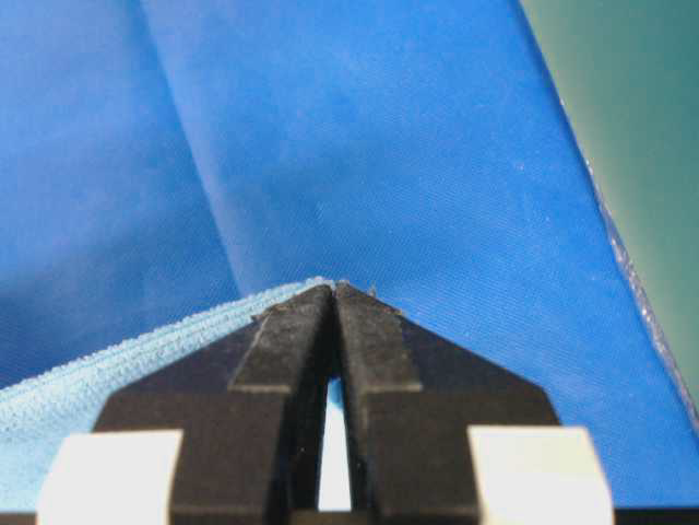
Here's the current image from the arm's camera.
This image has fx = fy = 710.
From the look of it, pixel 54,149 is 27 cm from the camera.
From the look of it, pixel 414,163 is 29 cm from the camera.
From the look of it, pixel 416,220 is 28 cm from the camera.
From the look of it, pixel 288,193 is 28 cm from the camera.
From the look of it, pixel 577,141 is 30 cm from the camera.
From the look of it, pixel 564,234 is 29 cm from the camera.
Pixel 564,234 and pixel 293,98 sit about 12 cm from each other.
In this image, the depth of pixel 293,98 is roughly 29 cm.
